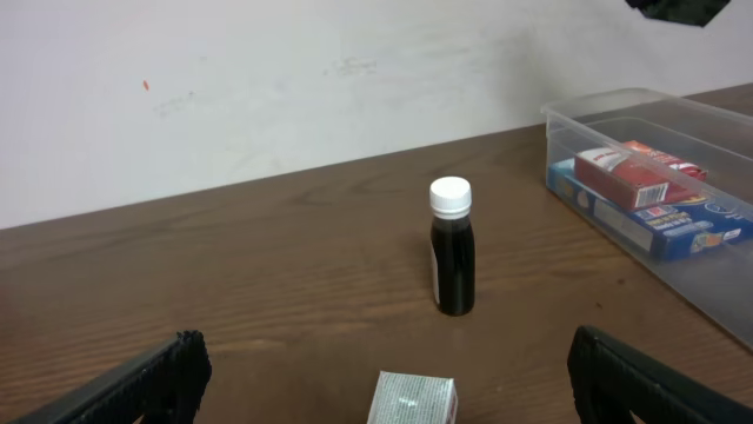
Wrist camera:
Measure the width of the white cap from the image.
3.0 cm
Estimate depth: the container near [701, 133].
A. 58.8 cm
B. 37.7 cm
B.
